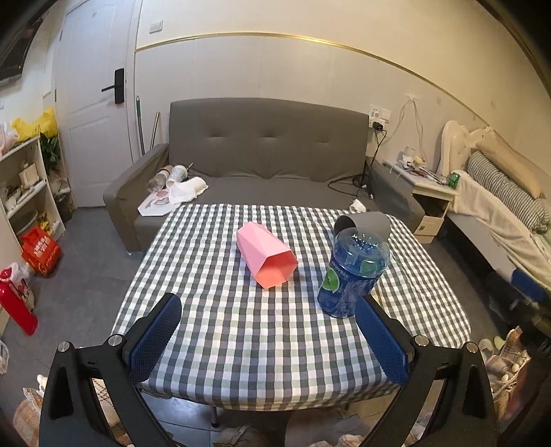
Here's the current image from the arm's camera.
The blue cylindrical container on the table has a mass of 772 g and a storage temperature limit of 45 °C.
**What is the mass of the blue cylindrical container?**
772 g

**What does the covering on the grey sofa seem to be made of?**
It seems to be made of leather or a leather-like material.

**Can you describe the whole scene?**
A table with a black and white checked cover stands in a room, holding a pink faceted object, a blue cylindrical container and a grey cylindrical item. Behind it is a grey sofa against a pale wall, with a white door to the left and a small side table and a bed to the right. The two blue-padded jaws of a gripper reach in from the bottom of the view.

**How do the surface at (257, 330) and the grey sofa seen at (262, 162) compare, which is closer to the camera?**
the surface at (257, 330)

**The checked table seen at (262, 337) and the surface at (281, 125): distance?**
around 101.9 cm

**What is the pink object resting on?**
The pink object is on the table with the checked cover.

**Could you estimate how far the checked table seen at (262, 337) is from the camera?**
around 23.6 cm

